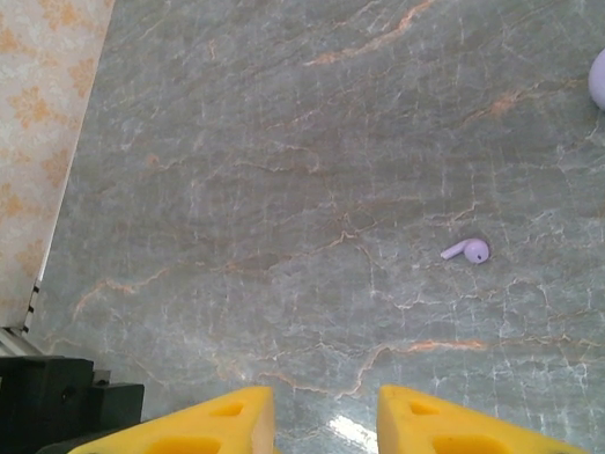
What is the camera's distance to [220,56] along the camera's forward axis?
0.49 meters

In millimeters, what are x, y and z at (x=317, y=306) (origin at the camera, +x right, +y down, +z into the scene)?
(13, 65, 373)

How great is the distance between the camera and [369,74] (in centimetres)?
37.9

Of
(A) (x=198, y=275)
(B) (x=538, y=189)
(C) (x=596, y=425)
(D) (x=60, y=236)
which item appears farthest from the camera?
(D) (x=60, y=236)

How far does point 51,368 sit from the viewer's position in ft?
0.44

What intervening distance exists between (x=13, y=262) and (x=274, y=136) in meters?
0.49

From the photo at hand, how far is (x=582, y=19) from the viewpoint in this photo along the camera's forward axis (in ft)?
0.95

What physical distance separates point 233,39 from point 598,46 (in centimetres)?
34.1

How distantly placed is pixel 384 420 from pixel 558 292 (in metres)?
0.24

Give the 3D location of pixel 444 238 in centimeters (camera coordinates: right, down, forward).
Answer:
(10.3, 0.8, 32.1)

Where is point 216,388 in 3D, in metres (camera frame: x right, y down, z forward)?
(-0.079, 0.150, 0.421)

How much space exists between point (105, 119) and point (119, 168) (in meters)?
0.08

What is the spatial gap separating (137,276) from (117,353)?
0.09m

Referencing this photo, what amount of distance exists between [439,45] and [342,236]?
0.548ft

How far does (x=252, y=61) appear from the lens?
1.510ft

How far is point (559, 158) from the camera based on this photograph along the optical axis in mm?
286

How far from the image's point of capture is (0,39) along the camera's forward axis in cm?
60.9

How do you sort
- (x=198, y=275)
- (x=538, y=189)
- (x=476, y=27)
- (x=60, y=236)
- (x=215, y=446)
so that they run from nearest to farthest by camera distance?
(x=215, y=446) → (x=538, y=189) → (x=476, y=27) → (x=198, y=275) → (x=60, y=236)

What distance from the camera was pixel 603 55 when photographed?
26.6 cm

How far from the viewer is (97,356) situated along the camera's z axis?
53.1 cm

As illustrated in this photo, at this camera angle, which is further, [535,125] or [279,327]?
[279,327]

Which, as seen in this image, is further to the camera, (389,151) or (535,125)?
(389,151)

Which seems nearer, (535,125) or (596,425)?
(596,425)
